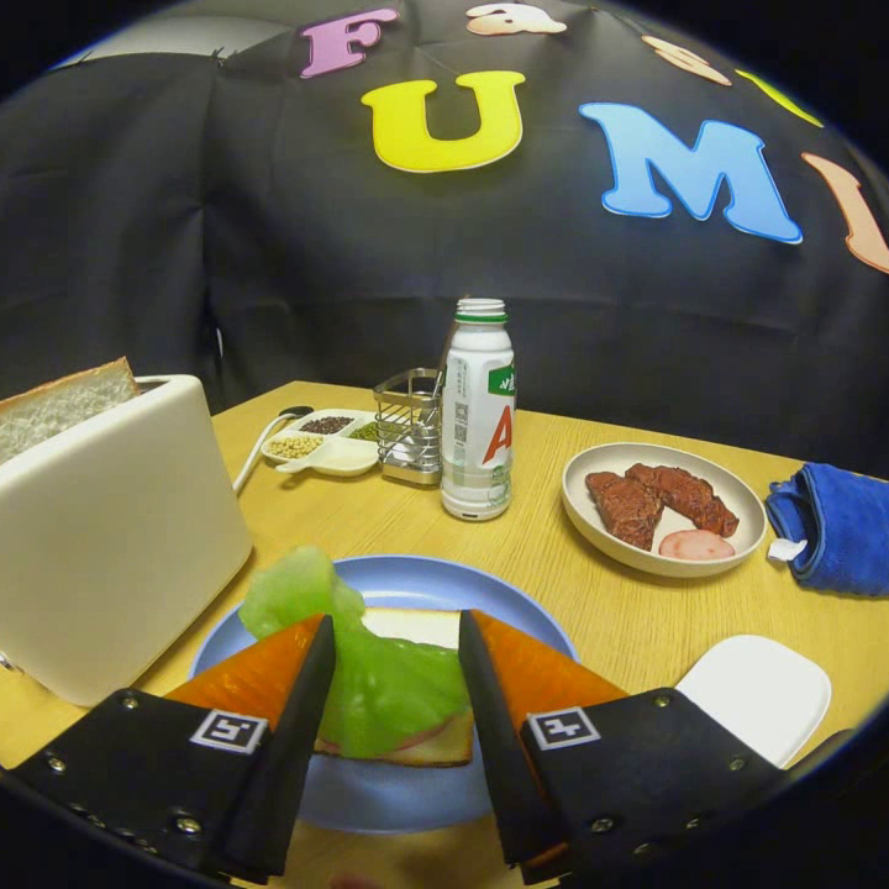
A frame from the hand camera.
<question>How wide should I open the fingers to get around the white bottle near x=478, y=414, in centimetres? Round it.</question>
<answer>6 cm</answer>
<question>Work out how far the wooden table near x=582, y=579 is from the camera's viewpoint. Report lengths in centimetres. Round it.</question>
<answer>28 cm</answer>
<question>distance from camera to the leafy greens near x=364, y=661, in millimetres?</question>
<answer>123 mm</answer>
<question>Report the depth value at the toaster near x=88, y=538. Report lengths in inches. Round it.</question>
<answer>6 in</answer>
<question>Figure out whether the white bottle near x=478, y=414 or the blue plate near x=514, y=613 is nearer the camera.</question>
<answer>the blue plate</answer>
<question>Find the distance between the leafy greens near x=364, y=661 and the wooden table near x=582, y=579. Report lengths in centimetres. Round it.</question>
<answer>22 cm</answer>
